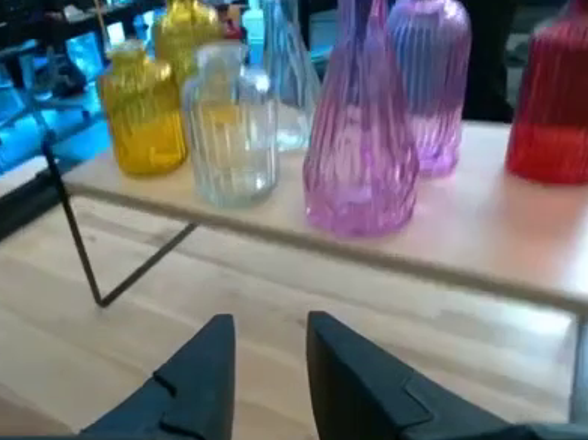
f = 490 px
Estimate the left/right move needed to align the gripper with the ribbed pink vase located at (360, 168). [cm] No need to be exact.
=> right by 6
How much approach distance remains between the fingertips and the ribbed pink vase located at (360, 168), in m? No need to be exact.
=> 0.17
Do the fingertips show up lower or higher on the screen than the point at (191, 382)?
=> higher
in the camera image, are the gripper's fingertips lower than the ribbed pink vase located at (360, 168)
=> yes
